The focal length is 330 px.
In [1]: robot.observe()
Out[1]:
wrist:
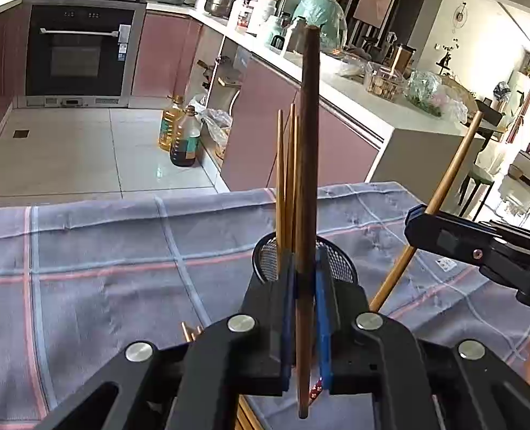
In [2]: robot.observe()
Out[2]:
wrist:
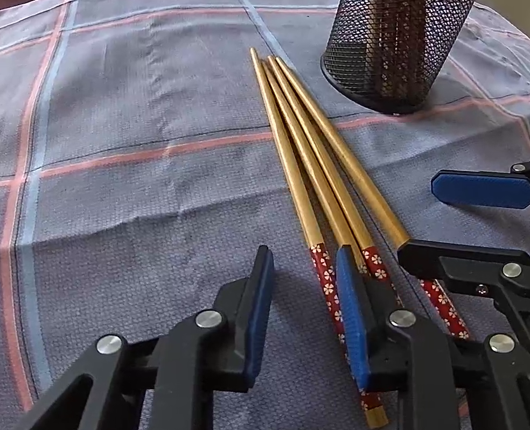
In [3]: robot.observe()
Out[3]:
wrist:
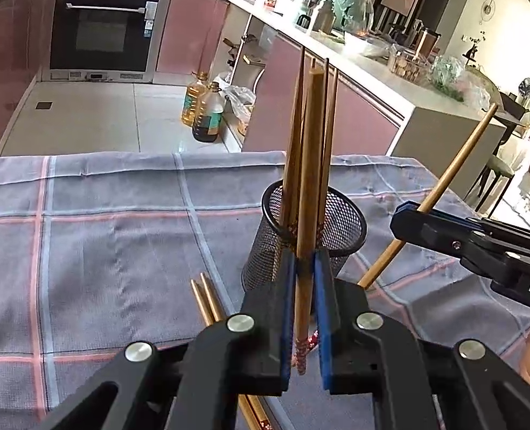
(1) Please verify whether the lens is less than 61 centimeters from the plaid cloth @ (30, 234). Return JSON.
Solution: {"result": true}
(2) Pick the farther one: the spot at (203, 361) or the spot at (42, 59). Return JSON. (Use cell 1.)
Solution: {"result": "spot at (42, 59)"}
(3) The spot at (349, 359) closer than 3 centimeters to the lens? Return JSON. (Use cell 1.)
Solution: {"result": false}
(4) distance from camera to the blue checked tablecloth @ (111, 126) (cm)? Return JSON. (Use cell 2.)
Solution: {"result_cm": 15.9}
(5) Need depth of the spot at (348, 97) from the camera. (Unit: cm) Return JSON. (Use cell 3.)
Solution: {"result_cm": 92.0}
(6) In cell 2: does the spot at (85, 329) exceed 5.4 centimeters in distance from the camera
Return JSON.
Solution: {"result": true}
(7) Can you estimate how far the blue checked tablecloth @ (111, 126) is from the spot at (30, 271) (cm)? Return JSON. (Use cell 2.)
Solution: {"result_cm": 8.6}
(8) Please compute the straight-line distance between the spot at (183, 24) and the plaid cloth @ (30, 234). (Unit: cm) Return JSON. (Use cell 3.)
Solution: {"result_cm": 224.3}
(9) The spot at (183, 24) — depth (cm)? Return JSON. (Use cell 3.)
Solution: {"result_cm": 202.1}
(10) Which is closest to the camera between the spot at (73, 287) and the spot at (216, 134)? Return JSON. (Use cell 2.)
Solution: {"result": "spot at (73, 287)"}
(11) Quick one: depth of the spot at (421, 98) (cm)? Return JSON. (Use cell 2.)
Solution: {"result_cm": 19.6}
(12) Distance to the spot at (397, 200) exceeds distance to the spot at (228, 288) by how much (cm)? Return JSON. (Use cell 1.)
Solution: {"result_cm": 26.1}
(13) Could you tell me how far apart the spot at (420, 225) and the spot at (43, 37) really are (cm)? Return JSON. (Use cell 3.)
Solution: {"result_cm": 247.4}
